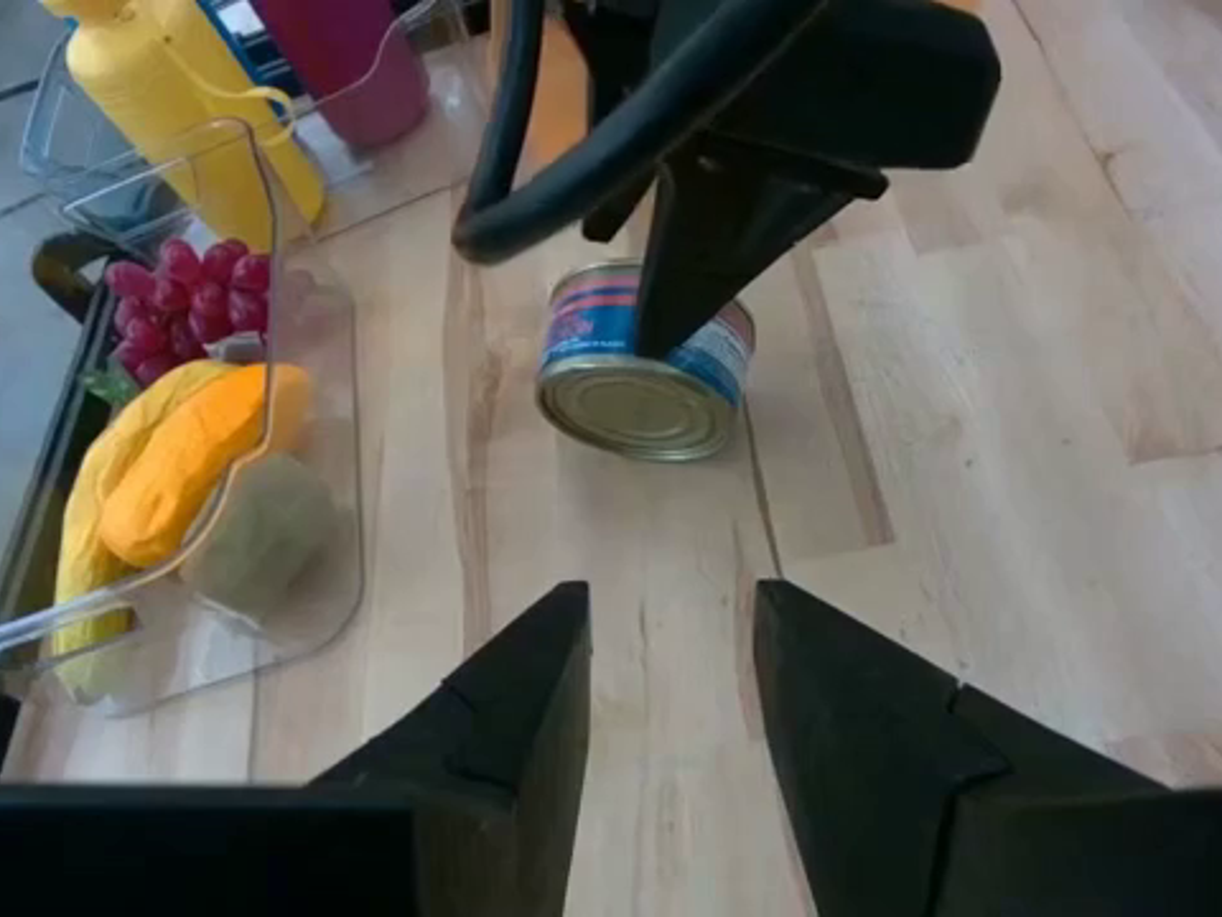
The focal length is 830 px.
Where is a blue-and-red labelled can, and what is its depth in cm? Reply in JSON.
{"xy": [653, 408], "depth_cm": 31.1}
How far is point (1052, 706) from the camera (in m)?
0.266
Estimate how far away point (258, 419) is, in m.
0.379
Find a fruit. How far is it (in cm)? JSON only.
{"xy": [250, 276], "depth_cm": 43.2}
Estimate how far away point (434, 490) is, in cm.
38.3
